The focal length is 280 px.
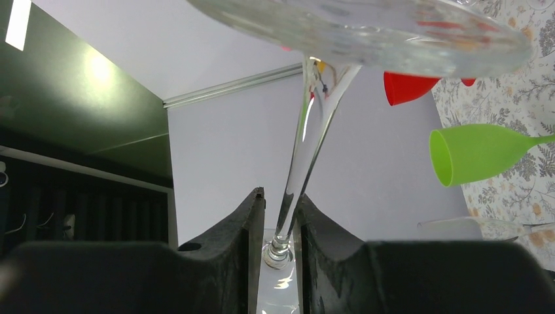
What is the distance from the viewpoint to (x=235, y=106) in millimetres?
1060

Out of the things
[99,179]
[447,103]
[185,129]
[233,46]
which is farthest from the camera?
[99,179]

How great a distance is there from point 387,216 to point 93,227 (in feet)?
8.70

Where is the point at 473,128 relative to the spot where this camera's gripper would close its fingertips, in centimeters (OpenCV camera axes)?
(25.3, -6.0, 21.6)

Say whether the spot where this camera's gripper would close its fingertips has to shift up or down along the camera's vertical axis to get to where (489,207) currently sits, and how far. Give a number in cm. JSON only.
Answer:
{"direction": "down", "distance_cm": 8.8}

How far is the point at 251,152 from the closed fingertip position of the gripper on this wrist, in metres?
0.86

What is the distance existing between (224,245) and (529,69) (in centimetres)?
54.6

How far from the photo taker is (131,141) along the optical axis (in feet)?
6.67

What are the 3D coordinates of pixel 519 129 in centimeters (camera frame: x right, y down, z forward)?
(40.2, -5.2, 46.9)

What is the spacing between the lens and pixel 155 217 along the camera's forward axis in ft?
10.15

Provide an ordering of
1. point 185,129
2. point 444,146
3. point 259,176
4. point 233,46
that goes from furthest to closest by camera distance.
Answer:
point 185,129
point 259,176
point 233,46
point 444,146

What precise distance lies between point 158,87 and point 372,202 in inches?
33.67

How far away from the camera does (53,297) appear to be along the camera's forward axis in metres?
0.03

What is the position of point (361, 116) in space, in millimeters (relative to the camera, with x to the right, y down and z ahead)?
(267, -143, 931)

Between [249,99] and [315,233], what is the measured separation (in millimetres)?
1006

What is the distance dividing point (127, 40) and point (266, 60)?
1.375ft

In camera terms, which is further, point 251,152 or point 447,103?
point 251,152

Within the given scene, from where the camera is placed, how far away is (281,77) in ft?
3.36

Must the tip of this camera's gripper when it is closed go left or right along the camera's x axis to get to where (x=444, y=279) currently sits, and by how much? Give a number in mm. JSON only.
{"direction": "right", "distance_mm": 19}

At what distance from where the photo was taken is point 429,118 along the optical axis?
87.4 centimetres

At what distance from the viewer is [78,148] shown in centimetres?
205.2

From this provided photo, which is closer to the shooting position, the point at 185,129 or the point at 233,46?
the point at 233,46

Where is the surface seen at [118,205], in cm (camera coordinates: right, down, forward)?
(-159.9, 44.2, 277.1)

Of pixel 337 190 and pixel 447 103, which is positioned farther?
pixel 337 190

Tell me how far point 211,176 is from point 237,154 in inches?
4.83

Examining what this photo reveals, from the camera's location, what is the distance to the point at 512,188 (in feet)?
1.73

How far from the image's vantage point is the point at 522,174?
48.9cm
